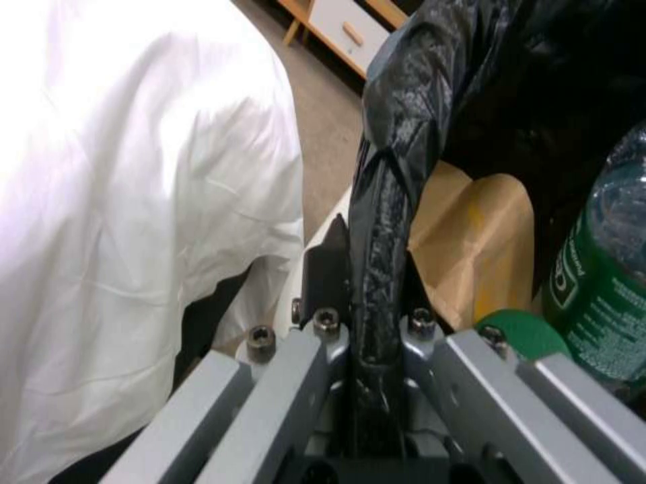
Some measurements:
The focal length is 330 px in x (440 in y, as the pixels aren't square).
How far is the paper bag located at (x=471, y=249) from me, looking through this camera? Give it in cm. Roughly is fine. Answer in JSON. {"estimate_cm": 16}
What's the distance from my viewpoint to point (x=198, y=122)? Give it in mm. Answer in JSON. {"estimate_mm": 255}
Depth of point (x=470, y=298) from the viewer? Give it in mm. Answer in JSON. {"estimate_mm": 152}
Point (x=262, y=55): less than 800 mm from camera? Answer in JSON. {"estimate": true}
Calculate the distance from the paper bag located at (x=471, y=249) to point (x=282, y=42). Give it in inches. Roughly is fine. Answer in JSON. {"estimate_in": 72}
